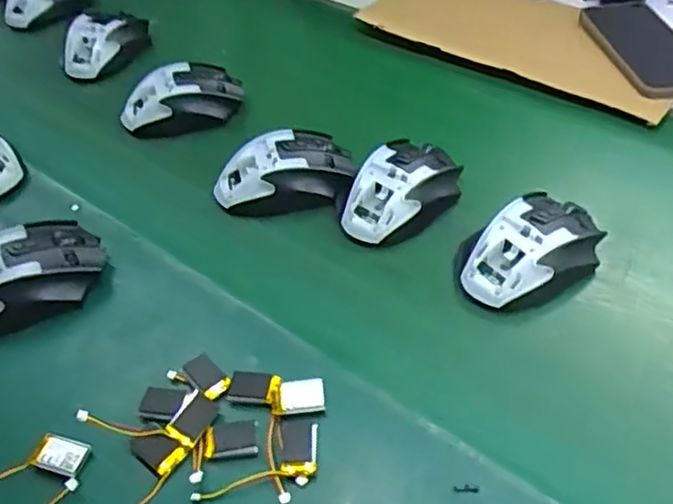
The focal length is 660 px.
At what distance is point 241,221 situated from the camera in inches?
21.17

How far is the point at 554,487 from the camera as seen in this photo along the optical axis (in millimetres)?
380

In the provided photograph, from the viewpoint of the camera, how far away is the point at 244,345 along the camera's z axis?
439 mm

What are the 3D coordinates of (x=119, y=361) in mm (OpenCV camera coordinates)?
(-145, 73, 439)

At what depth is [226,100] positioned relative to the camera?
634 mm

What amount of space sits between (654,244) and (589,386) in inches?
6.00

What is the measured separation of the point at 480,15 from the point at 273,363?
490mm

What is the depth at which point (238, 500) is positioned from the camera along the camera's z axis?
0.377 meters

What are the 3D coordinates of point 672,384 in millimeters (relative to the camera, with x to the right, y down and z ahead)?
(211, 83, 412)

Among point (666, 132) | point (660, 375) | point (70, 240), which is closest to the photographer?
point (660, 375)

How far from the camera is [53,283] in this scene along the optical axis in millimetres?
468

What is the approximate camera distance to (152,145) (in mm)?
637

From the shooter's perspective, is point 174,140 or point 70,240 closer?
point 70,240

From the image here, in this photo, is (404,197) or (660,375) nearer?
(660,375)

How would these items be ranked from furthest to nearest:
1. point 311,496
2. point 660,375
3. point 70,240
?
1. point 70,240
2. point 660,375
3. point 311,496

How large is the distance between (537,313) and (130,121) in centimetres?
41.0

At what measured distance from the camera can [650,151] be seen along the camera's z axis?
0.570 m

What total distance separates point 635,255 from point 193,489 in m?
0.354

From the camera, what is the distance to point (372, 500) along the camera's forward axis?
372mm

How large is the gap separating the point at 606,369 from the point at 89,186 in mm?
443

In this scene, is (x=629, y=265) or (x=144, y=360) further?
(x=629, y=265)

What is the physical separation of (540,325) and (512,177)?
0.514 ft

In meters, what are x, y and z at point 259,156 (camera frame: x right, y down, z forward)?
(-0.063, -0.078, 0.536)
